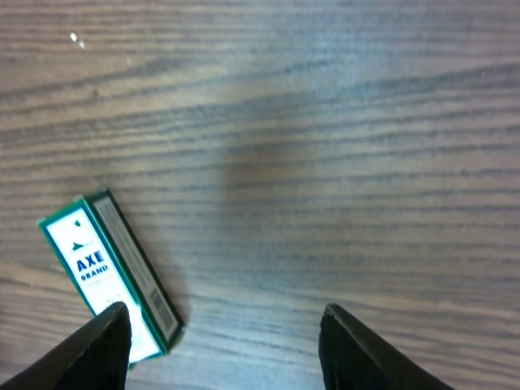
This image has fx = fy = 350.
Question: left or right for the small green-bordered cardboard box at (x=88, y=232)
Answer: Left.

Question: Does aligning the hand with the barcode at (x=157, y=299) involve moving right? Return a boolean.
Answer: False

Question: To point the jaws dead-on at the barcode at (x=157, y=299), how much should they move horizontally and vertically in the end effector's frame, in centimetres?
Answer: 3.6 cm to the left / 6.2 cm down.

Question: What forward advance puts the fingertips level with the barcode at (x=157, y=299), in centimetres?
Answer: 7.9 cm.

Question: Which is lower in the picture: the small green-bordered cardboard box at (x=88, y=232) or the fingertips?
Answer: The fingertips.

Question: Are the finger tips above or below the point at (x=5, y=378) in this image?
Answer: Above.

